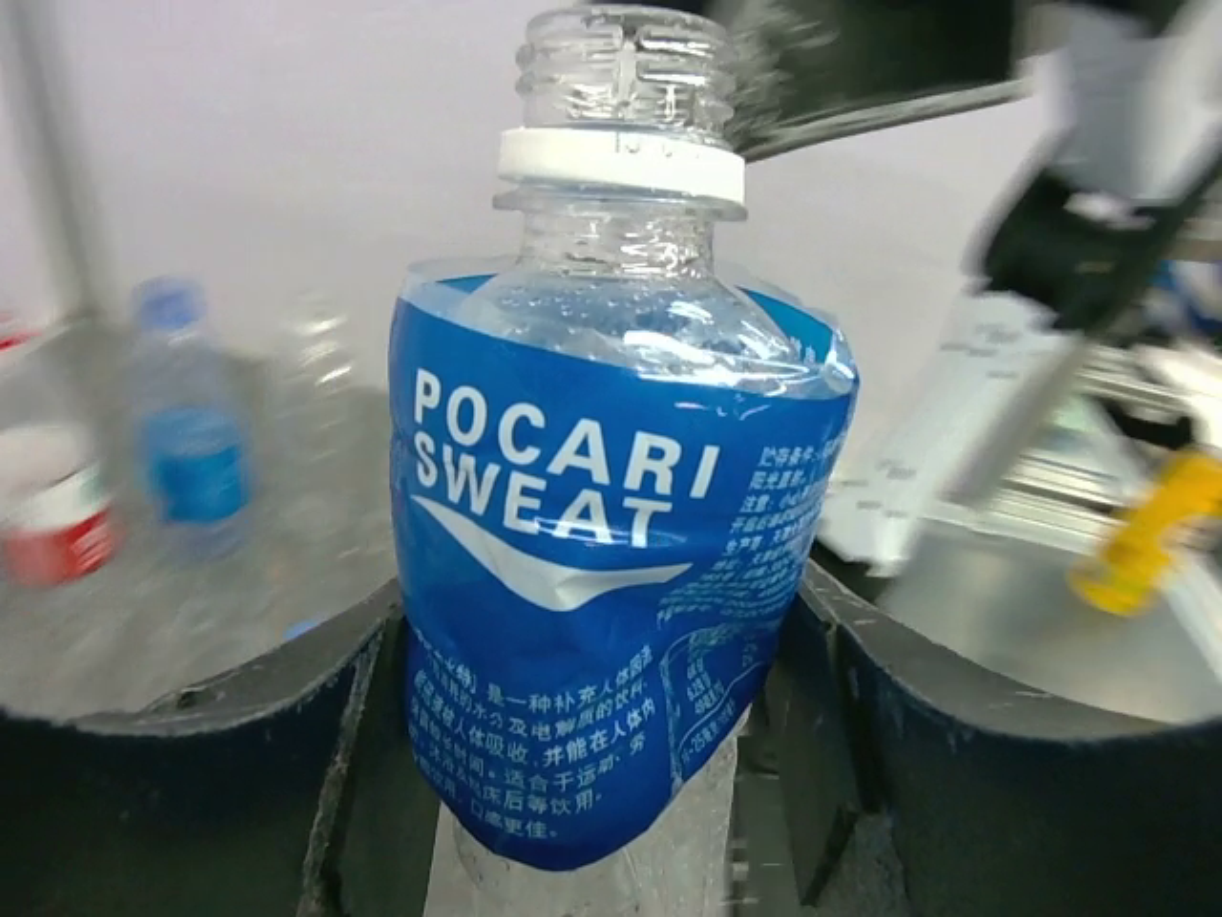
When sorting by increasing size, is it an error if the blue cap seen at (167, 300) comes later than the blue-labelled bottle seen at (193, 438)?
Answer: Yes
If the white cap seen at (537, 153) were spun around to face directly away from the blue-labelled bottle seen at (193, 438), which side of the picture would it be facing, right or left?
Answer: Right
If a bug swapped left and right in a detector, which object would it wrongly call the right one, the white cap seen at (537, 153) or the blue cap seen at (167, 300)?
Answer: The blue cap
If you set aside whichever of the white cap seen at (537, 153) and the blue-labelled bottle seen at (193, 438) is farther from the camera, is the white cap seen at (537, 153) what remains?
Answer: Yes
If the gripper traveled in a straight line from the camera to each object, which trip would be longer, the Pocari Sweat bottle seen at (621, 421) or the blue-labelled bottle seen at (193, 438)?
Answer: The blue-labelled bottle
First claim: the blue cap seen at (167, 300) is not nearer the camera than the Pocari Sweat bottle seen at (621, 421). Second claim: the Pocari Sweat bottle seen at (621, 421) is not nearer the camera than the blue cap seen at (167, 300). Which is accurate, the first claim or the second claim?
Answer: The first claim
